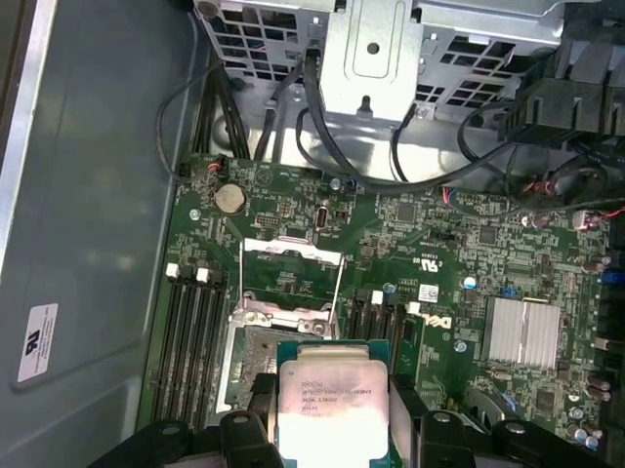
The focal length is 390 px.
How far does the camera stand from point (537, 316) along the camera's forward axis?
256mm

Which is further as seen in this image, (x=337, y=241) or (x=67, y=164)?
(x=337, y=241)

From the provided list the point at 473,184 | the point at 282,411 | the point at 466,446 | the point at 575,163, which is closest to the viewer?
the point at 466,446

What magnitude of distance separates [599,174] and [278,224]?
0.217 metres

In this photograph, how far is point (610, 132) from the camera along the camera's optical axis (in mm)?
197

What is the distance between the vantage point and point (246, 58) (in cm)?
25.8

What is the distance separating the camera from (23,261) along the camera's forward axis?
0.139m

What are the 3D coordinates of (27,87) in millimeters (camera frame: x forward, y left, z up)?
(125, 92, 50)

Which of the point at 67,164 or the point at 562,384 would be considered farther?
the point at 562,384

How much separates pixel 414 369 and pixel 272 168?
0.164 metres

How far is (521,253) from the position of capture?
26.7 cm

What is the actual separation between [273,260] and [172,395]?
11.4 centimetres

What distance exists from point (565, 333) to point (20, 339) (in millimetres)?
310

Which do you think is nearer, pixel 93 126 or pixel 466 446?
pixel 466 446

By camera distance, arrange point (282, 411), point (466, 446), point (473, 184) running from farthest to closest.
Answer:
1. point (473, 184)
2. point (282, 411)
3. point (466, 446)

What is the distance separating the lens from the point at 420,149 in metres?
0.287

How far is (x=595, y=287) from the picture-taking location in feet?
0.865

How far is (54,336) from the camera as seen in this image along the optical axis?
168 mm

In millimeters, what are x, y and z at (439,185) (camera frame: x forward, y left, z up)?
(275, -92, 37)

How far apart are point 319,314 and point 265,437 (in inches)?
6.39

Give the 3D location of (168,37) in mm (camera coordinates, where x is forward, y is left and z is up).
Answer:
(232, 86, 122)

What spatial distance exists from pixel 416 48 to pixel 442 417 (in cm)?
17.1

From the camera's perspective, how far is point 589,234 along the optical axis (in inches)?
10.51
